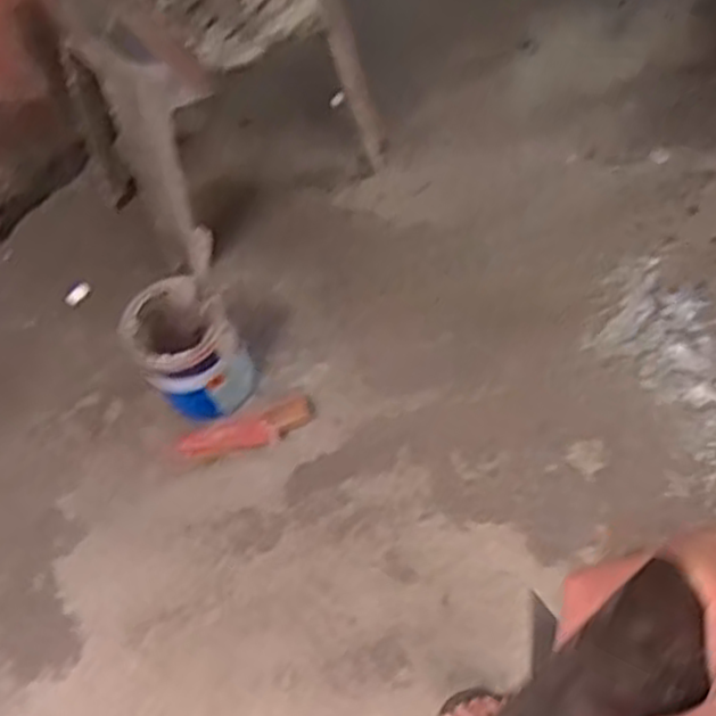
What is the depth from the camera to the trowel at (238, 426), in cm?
154.1
